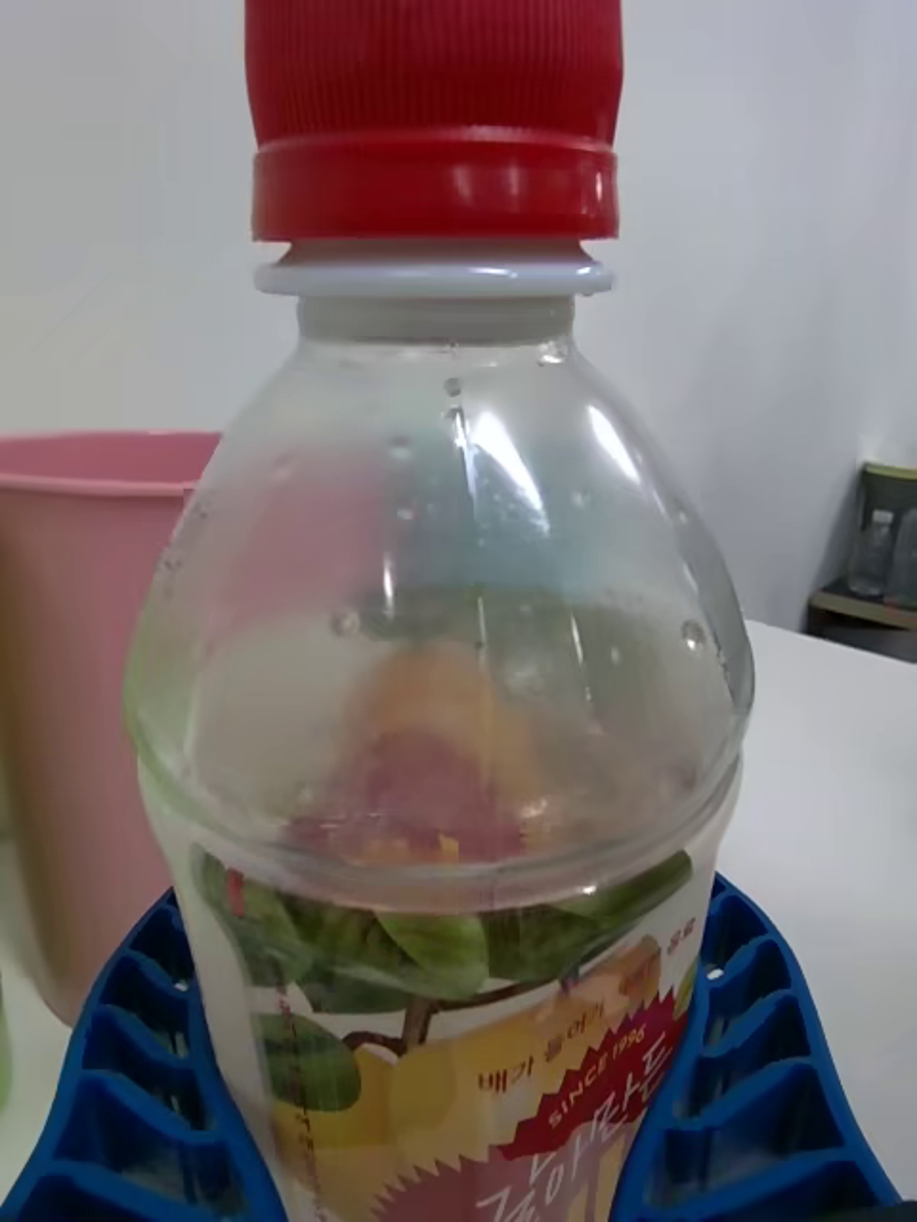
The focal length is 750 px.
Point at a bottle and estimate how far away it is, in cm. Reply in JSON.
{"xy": [870, 558], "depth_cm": 141.0}
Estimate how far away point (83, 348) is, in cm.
38.9
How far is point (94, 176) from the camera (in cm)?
37.2
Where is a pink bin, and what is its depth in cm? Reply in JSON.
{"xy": [81, 541], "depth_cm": 22.1}
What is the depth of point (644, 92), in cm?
63.6
